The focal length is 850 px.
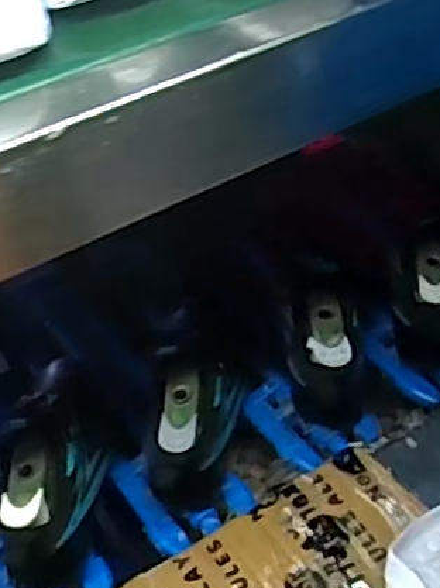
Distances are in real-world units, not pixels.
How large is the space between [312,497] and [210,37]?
0.366 m

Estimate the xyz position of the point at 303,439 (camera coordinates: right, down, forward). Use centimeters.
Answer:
(7.5, 13.2, 77.4)

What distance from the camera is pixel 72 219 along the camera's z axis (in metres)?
0.695

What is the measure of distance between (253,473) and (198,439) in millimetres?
184

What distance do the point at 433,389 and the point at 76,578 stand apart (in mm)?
370

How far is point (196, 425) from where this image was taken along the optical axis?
669mm

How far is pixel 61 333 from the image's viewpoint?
2.846 ft

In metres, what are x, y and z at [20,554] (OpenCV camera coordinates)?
(-0.145, 0.190, 0.606)

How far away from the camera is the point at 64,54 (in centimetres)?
47.0

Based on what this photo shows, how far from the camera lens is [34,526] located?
60.7 cm

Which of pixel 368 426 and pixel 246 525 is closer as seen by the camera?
pixel 246 525

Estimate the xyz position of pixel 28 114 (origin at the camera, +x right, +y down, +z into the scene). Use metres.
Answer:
(-0.106, -0.099, 0.462)

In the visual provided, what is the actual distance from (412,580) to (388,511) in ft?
0.284

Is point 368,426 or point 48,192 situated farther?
point 368,426

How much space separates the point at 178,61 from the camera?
19.85 inches

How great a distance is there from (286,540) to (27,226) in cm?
32.7

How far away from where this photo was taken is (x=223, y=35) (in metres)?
0.498

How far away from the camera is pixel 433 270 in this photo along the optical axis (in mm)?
779

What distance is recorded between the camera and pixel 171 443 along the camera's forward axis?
2.132ft

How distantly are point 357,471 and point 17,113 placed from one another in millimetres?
403
